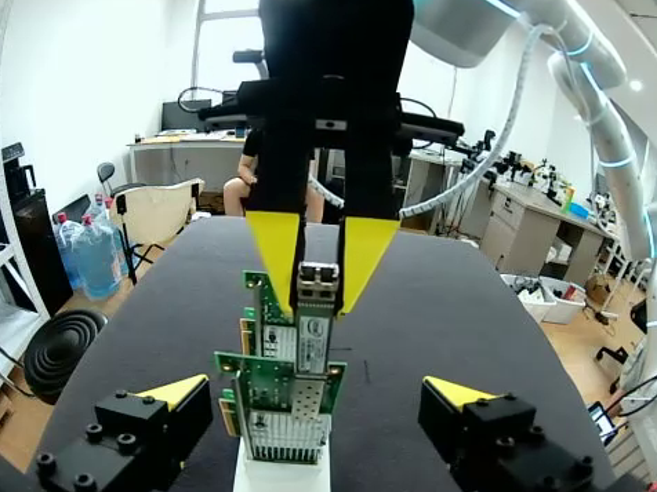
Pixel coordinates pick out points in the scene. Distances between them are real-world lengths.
The distance separating the point at (365,381) and the point at (279,345) is roughly 0.13 meters.
The distance between the camera and the point at (365,381) comes out to 0.29 meters.
The distance between the lens and the point at (318,306) is 0.12 meters.
